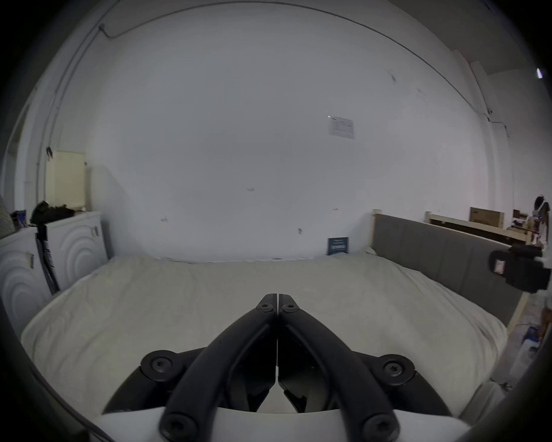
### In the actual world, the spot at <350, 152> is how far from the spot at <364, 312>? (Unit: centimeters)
110.1

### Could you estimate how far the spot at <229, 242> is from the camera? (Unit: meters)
1.139

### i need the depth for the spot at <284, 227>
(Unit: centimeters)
117.6

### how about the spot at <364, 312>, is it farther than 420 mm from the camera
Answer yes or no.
Yes

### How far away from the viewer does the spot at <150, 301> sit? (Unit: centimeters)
53.4

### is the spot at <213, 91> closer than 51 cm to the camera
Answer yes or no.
No

